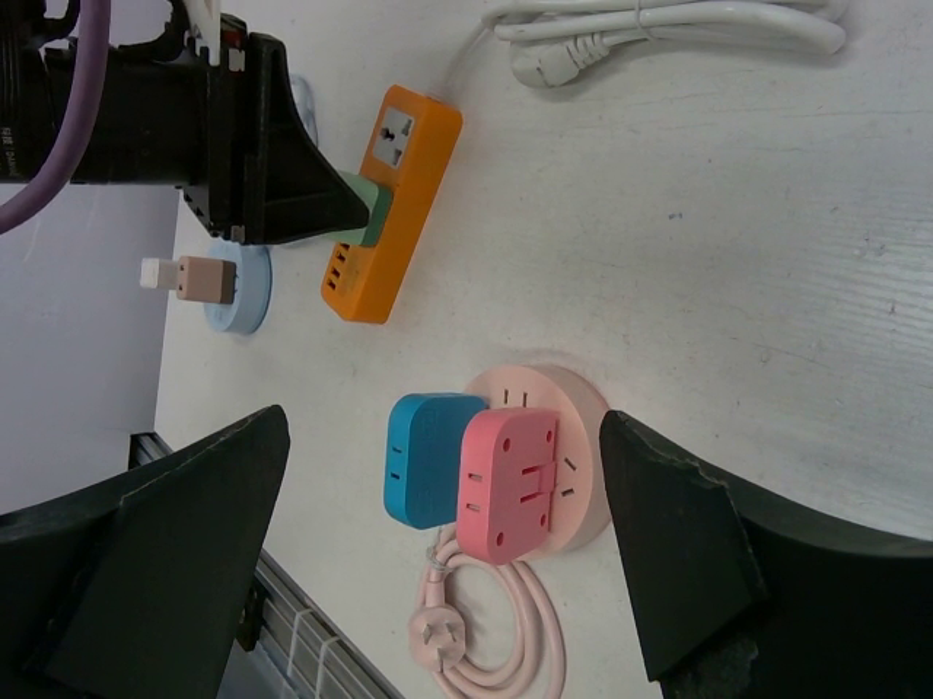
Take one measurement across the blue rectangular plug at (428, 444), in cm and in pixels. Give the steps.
True size ~ 6.4 cm
Opposite edges: (407, 524), (443, 393)
Size in pixels = sqrt((443 - 407)**2 + (524 - 393)**2) = 136 px
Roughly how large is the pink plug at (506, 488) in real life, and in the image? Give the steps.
True size ~ 6.7 cm
Opposite edges: (501, 564), (512, 407)
Size in pixels = sqrt((512 - 501)**2 + (564 - 407)**2) = 157 px
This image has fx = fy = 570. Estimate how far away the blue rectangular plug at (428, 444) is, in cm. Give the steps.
Depth = focal length * true size / size in pixels = 570 * 6.4 / 136 = 26.8 cm
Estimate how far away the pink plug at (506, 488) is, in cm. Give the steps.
Depth = focal length * true size / size in pixels = 570 * 6.7 / 157 = 24.3 cm
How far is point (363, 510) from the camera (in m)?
0.436
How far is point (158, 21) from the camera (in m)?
0.719
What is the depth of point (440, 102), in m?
0.385
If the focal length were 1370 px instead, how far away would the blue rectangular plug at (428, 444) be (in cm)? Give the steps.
Depth = focal length * true size / size in pixels = 1370 * 6.4 / 136 = 64.5 cm
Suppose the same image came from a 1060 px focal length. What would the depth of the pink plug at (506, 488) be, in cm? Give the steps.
Depth = focal length * true size / size in pixels = 1060 * 6.7 / 157 = 45.2 cm
